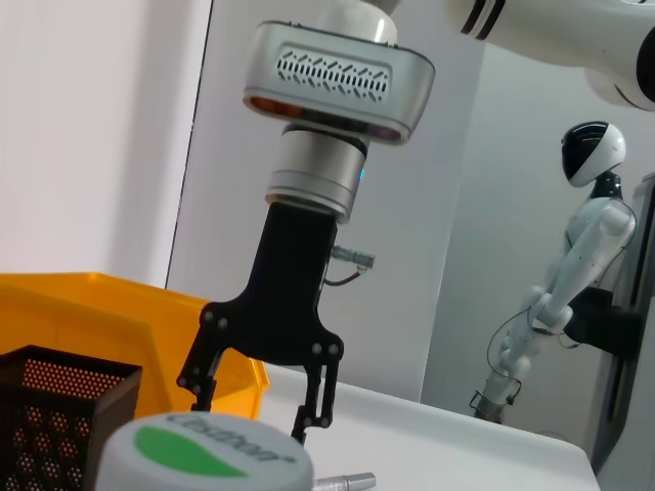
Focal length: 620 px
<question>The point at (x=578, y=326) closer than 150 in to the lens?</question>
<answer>Yes.</answer>
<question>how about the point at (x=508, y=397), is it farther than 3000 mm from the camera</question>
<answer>No.</answer>
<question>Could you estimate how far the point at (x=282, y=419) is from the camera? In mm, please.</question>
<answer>643 mm.</answer>
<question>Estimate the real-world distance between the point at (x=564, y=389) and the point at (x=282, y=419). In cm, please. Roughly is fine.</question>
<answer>164 cm.</answer>
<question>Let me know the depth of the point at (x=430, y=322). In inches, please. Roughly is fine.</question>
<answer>34 in.</answer>
